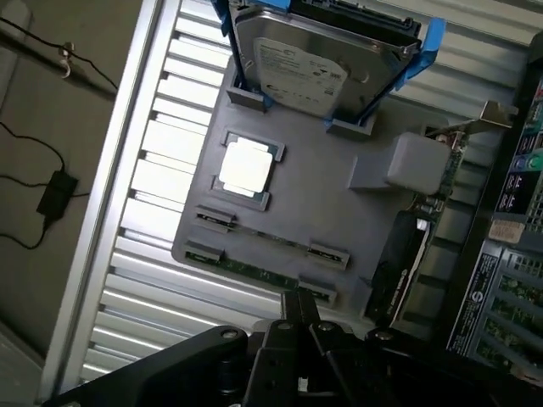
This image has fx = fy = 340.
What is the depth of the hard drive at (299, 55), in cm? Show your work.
Real size ≈ 10.5 cm
Edge pixels: (236, 46), (405, 70)
Size in the image = √((405 - 236)² + (70 - 46)²) = 171 px
Depth = focal length · real size / size in the image = 340 · 10.5 / 171 = 20.9 cm
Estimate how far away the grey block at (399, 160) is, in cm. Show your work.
Real size ≈ 2.9 cm
Edge pixels: (398, 187), (401, 134)
Size in the image = √((401 - 398)² + (187 - 134)²) = 53 px
Depth = focal length · real size / size in the image = 340 · 2.9 / 53 = 18.6 cm
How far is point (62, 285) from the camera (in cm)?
121.8
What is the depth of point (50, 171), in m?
1.191
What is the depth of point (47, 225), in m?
1.206
